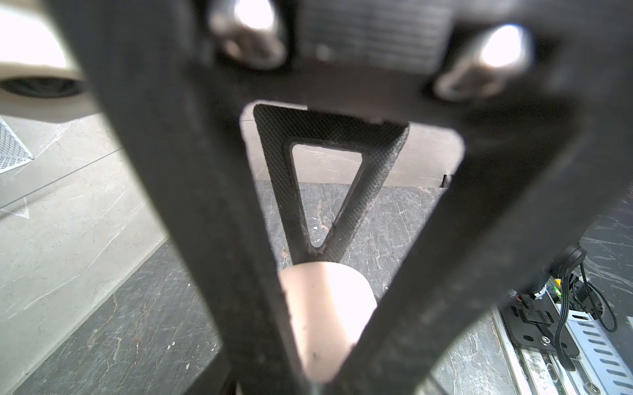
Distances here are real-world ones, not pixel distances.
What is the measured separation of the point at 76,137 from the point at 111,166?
2.99 inches

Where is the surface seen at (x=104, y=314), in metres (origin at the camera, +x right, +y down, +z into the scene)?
(-0.412, 0.234, 0.429)

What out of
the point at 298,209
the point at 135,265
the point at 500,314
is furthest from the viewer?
the point at 135,265

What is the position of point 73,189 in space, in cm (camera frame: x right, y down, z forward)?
(-47.7, 0.6, 43.2)

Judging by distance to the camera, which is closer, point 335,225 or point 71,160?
point 335,225

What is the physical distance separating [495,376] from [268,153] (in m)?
0.396

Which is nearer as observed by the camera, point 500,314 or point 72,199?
point 500,314

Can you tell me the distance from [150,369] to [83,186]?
0.357 metres

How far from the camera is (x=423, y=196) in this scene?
1.892ft

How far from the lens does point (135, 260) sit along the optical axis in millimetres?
537

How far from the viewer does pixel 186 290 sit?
17.64 inches

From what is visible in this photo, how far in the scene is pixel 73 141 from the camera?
0.430 meters

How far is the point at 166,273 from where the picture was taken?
19.28 inches

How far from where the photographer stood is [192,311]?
1.345 ft

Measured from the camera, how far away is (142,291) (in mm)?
461

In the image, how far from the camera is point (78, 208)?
17.33 inches

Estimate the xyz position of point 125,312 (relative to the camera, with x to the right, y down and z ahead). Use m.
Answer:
(-0.370, 0.228, 0.427)

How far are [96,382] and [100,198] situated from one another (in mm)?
317

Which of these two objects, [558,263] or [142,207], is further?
[142,207]

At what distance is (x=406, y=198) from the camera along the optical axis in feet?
1.892

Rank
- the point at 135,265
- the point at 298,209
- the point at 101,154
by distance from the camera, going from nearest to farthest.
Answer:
the point at 298,209
the point at 101,154
the point at 135,265

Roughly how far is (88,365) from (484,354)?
0.607 meters

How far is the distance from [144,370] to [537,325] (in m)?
0.589
